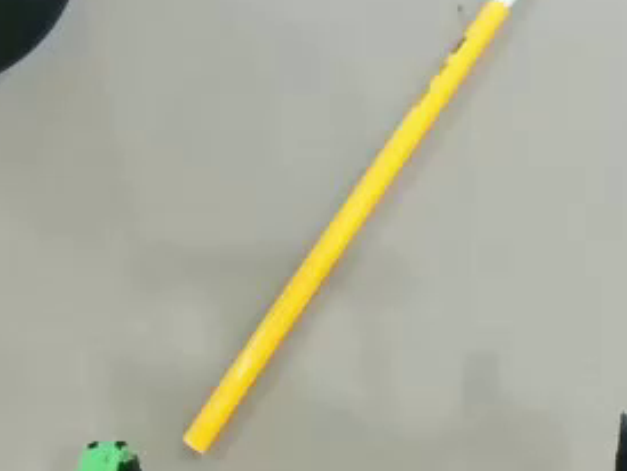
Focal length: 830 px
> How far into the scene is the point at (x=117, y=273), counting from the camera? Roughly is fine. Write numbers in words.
twenty-five centimetres
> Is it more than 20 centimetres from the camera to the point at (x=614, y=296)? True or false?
true
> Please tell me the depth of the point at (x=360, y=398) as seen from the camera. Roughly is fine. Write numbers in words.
twenty-five centimetres
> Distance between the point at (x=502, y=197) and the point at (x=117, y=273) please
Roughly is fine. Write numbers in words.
twelve centimetres
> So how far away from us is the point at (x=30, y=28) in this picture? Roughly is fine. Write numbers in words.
twenty-four centimetres
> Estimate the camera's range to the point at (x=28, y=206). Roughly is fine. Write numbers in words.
twenty-five centimetres
